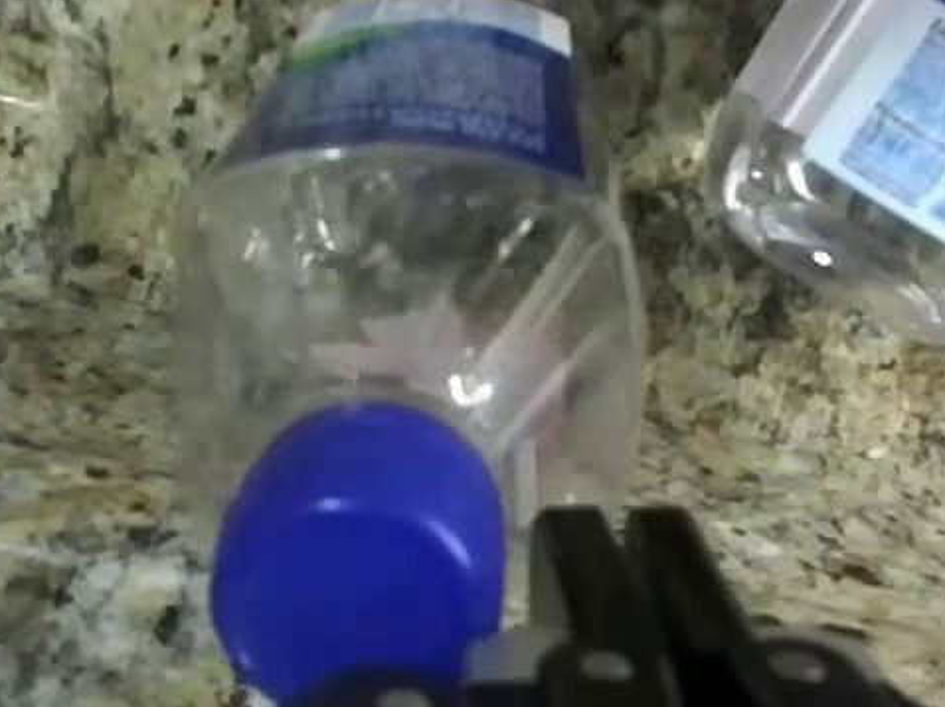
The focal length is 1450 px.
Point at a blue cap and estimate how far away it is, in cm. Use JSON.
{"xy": [356, 555], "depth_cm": 13.9}
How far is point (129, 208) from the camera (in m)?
0.317
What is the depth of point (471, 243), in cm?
17.2
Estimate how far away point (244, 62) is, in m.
0.300
